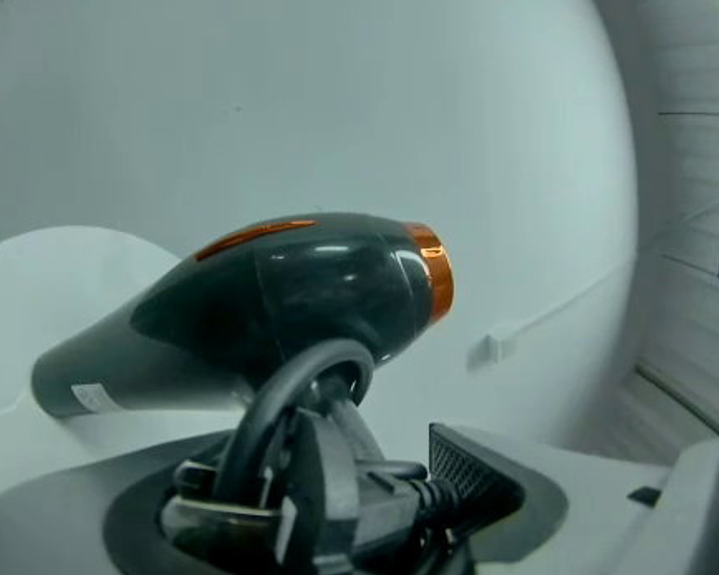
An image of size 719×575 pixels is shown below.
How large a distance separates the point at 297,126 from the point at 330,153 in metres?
0.082

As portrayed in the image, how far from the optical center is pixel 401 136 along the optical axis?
48.3 centimetres

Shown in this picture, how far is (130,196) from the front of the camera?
0.384 m

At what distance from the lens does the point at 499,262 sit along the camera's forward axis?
2.064ft

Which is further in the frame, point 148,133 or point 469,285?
point 469,285

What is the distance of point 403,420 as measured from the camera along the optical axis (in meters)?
0.737

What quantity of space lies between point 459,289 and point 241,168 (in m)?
0.568

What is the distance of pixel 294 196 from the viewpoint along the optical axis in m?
0.472

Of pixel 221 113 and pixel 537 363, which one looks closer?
pixel 221 113

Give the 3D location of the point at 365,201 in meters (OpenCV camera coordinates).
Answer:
(0.013, -0.178, 0.508)

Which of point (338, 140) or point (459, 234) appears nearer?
point (338, 140)

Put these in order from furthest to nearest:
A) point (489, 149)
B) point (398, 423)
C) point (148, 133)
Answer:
1. point (398, 423)
2. point (489, 149)
3. point (148, 133)

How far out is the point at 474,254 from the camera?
0.604 meters

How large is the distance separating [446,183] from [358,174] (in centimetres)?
20.0

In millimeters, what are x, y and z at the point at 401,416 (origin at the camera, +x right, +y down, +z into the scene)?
(139, 406, 729)

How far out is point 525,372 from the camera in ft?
2.655

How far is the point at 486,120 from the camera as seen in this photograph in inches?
19.98

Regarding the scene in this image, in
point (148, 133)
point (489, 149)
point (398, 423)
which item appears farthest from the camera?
point (398, 423)

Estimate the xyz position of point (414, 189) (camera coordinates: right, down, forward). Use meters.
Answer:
(0.120, -0.211, 0.524)

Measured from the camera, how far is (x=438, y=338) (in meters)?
0.660

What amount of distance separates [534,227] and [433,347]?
43.5cm

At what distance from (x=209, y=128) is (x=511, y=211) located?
705 millimetres

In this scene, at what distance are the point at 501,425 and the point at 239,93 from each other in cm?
134.4
